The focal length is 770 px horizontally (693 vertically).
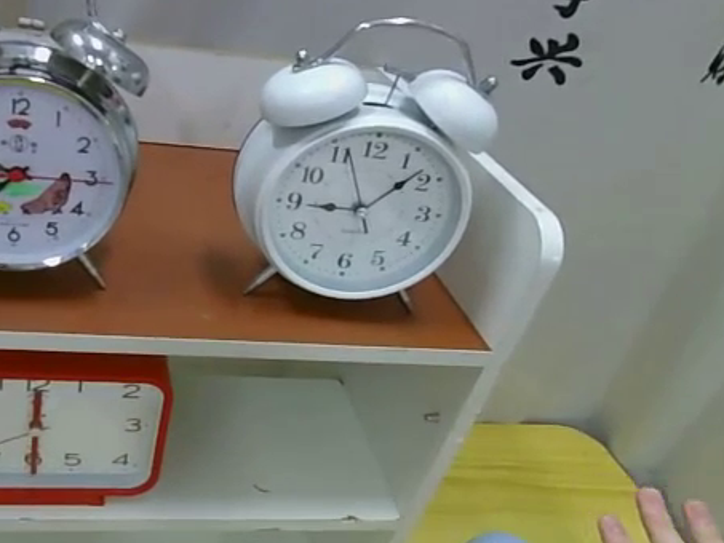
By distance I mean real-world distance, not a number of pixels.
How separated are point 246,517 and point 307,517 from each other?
3.6 centimetres

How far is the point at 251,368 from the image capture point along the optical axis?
56.7 cm

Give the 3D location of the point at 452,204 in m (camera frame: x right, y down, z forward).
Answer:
(0.042, -0.036, 0.391)

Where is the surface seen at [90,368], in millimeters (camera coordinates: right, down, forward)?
(-138, 56, 376)

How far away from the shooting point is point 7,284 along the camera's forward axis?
0.340 m

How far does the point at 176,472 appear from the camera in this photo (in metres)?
0.464

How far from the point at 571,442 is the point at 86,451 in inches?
23.58

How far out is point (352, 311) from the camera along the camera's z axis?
404mm

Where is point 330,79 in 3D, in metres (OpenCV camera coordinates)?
(-0.014, -0.094, 0.345)

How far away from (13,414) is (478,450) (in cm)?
54.8

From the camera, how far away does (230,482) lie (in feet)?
1.538

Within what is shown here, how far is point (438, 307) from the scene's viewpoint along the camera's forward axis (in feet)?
1.410

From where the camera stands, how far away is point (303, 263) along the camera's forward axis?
386mm

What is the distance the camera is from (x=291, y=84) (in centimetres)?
34.5

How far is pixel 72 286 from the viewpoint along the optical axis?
1.154 feet
